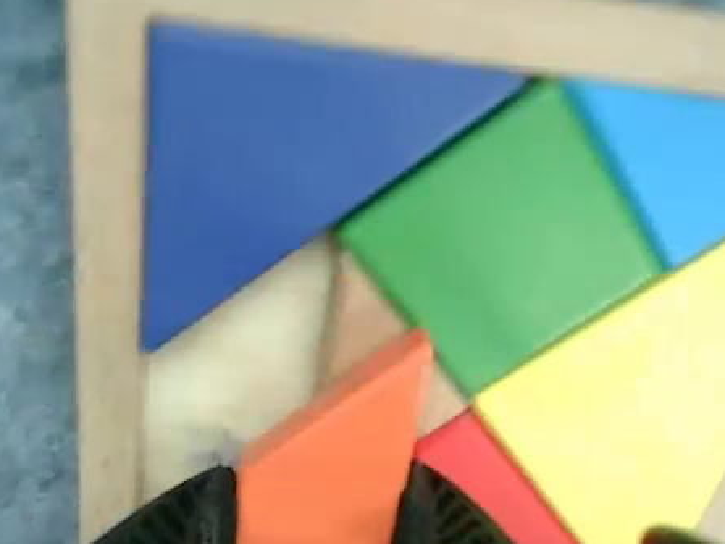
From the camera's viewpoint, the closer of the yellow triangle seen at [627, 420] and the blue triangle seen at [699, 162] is the blue triangle.
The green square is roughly 34 mm across.
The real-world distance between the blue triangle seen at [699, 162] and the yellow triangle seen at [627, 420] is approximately 43 mm.
